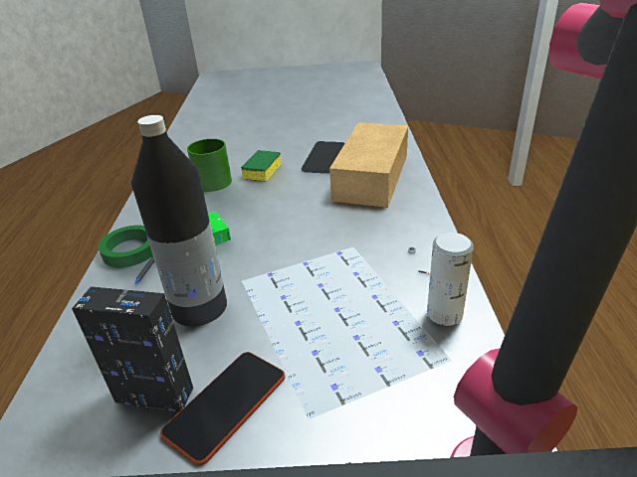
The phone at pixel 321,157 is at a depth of 119 centimetres.
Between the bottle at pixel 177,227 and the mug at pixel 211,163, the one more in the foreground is the bottle.
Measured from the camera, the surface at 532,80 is 235 centimetres away.
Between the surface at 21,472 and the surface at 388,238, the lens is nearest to the surface at 21,472.
